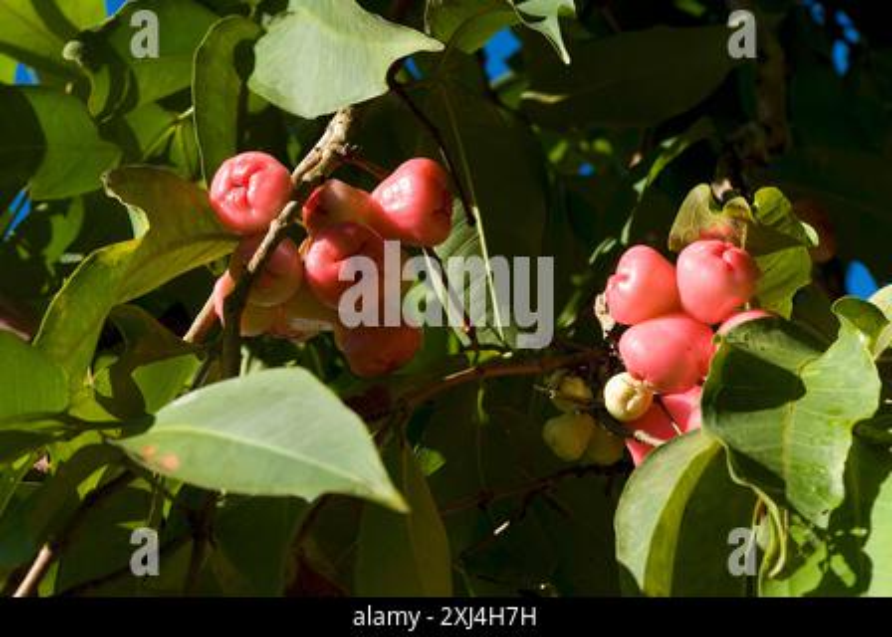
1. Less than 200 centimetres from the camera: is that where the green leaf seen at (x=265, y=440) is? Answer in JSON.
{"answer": true}
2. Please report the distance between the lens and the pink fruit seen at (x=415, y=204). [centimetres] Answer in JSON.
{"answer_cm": 101.2}
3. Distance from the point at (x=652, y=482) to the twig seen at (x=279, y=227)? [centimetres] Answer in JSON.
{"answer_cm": 19.0}
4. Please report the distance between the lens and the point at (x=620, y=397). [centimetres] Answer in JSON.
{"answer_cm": 98.1}
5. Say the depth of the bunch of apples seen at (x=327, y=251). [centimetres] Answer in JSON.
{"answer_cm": 99.1}
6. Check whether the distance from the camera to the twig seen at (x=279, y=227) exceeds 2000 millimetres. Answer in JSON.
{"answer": false}
